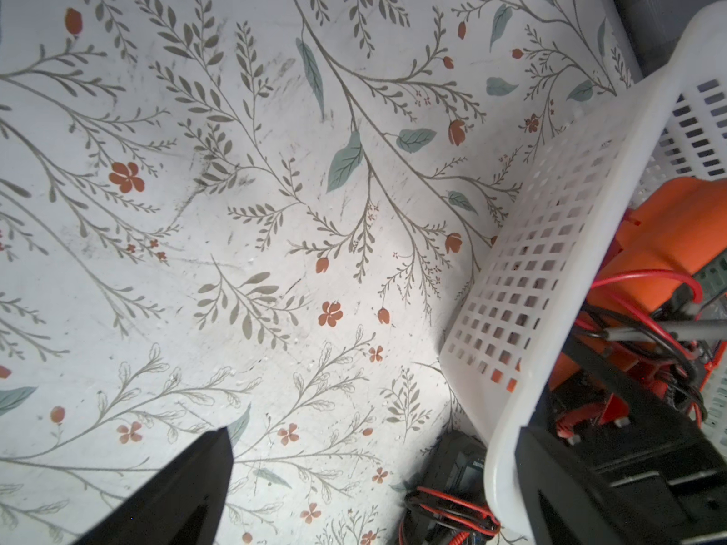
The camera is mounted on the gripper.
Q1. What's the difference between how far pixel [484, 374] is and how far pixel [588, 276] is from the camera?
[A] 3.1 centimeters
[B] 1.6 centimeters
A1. A

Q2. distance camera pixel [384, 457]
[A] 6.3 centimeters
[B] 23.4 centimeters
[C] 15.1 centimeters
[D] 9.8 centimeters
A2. B

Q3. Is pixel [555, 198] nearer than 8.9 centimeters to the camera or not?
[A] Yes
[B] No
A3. B

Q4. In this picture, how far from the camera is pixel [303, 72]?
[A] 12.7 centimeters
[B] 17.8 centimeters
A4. B

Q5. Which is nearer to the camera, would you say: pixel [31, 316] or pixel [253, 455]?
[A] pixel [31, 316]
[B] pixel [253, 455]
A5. A

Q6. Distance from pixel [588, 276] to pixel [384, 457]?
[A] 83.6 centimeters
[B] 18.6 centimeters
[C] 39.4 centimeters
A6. B

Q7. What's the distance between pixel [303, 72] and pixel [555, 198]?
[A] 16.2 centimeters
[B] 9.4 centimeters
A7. A

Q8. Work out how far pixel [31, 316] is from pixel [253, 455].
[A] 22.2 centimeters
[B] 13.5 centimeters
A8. B

